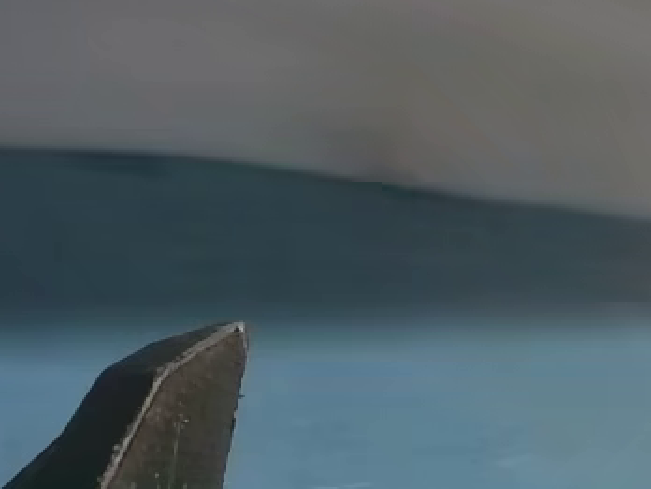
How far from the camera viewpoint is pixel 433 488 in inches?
11.86

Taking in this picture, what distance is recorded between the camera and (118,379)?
0.263 feet

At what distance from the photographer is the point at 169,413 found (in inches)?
3.14

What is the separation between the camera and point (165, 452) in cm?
7.8
